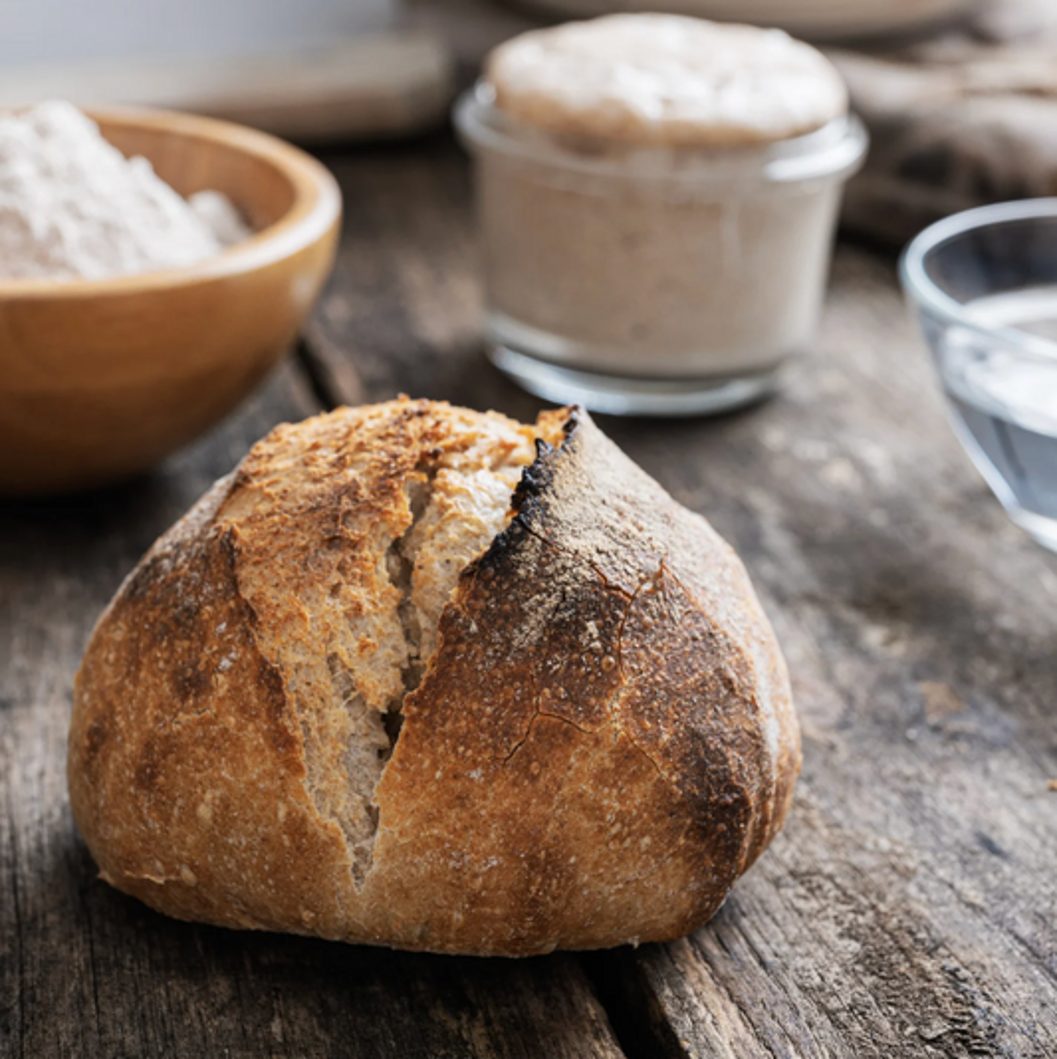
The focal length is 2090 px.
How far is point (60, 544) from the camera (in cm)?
54.9
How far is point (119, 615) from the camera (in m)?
0.428
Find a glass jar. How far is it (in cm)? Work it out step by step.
Pixel: (651, 258)
Edges: (484, 254), (825, 266)
Span in pixels = sqrt((825 - 484)**2 + (266 - 254)**2) = 341 px
Real span ~ 9.7 cm
Depth = focal length * real span / span in pixels = 2090 * 9.7 / 341 = 59.5 cm
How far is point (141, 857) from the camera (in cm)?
41.5
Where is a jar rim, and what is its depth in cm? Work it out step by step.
Pixel: (667, 159)
Edges: (461, 135), (861, 163)
Span in pixels = sqrt((861 - 461)**2 + (163 - 135)**2) = 401 px
Real span ~ 11.2 cm
Depth = focal length * real span / span in pixels = 2090 * 11.2 / 401 = 58.4 cm
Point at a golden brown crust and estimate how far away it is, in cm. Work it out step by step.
Pixel: (498, 734)
Edges: (76, 705), (790, 710)
Span in pixels = sqrt((790 - 76)**2 + (710 - 705)**2) = 714 px
Real span ~ 13.9 cm
Depth = focal length * real span / span in pixels = 2090 * 13.9 / 714 = 40.7 cm
